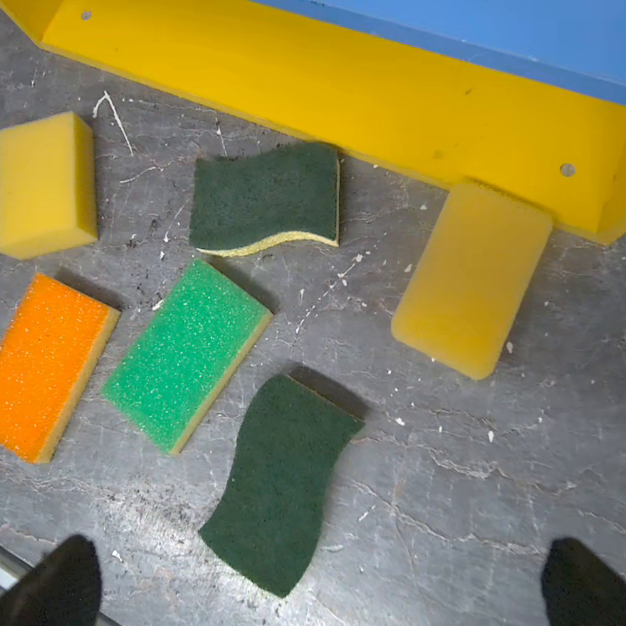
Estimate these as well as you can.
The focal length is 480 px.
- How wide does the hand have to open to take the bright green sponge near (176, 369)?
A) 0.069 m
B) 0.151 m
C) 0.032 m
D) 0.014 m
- A
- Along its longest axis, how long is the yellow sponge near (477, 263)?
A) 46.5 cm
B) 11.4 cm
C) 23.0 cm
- B
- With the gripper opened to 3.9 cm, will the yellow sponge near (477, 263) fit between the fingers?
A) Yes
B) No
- B
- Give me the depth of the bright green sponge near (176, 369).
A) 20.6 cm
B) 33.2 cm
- B
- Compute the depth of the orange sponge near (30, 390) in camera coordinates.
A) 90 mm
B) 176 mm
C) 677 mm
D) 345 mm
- D
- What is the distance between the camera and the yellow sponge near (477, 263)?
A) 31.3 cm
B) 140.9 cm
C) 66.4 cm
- A
